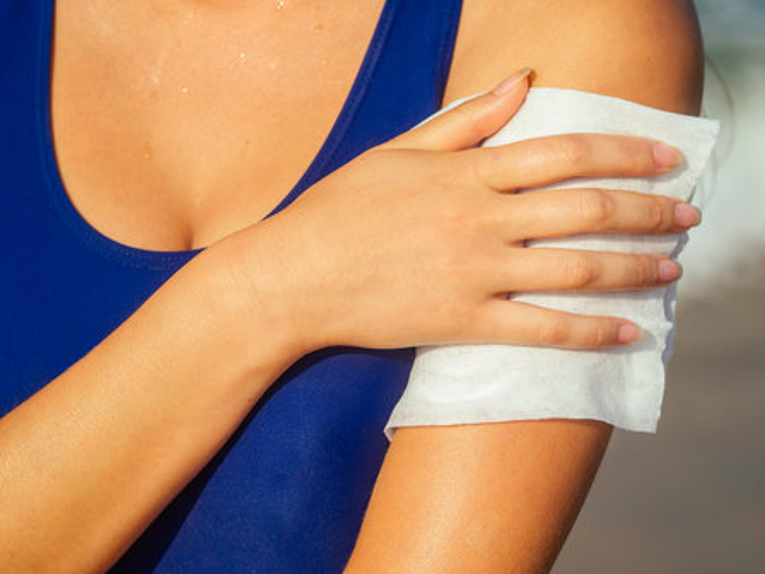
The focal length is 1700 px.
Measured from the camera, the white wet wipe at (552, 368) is 66.7 cm away.
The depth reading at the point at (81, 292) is 73.8 cm.
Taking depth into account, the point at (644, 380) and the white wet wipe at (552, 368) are 4.2 cm apart.
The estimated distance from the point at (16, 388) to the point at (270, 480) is 12.5 cm.
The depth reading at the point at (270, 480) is 69.7 cm.
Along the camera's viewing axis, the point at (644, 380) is 68.4 cm out.
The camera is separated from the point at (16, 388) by 73.4 cm.
